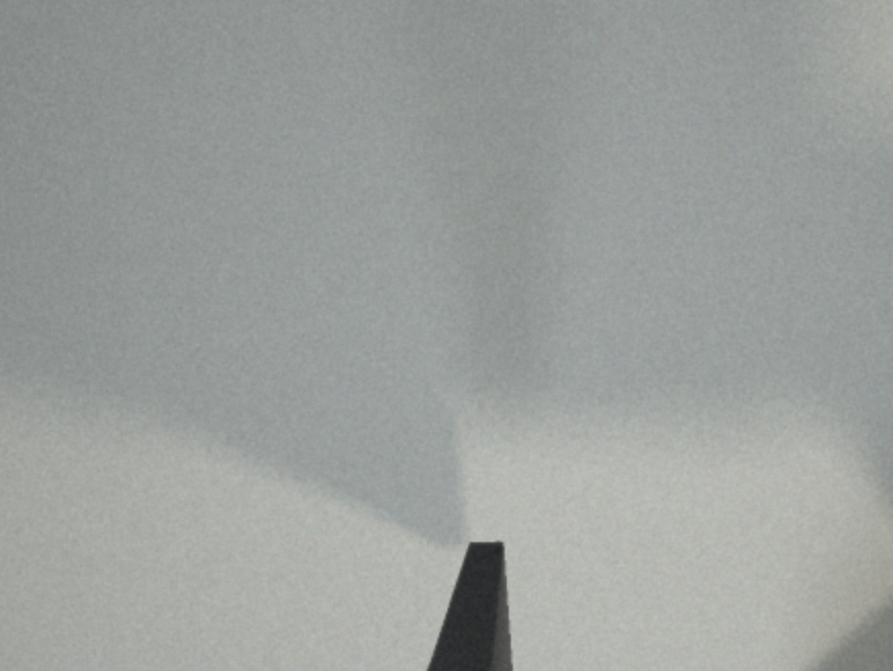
Prompt: Pixel [256, 663], relative to the gripper: left side or right side?
Response: Left

Prompt: pixel [732, 301] less than 0.09 metres from the end effector fingertips
Response: Yes

Prompt: How far does the hand have to reach forward to get level with pixel [256, 663]?
Response: About 0.023 metres

